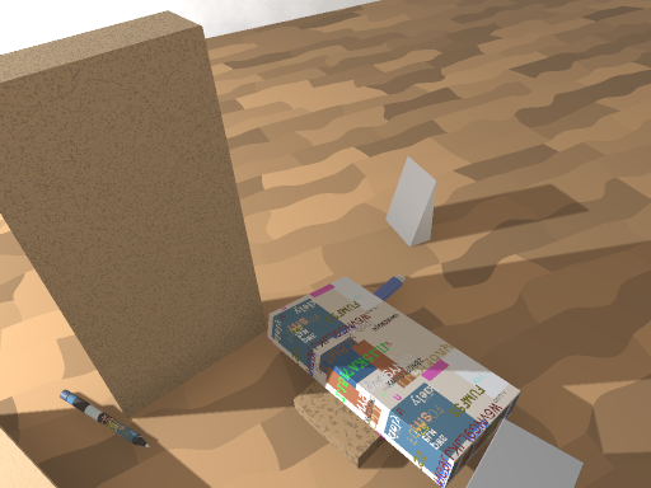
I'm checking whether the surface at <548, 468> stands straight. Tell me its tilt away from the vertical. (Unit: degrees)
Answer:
90
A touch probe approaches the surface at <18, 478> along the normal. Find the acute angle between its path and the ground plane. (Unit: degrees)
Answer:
90
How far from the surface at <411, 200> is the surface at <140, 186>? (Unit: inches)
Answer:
10.9
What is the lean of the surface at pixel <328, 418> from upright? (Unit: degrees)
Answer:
89
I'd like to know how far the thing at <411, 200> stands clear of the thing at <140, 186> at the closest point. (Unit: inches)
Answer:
6.5
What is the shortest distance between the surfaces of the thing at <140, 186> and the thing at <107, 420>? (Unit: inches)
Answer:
0.2
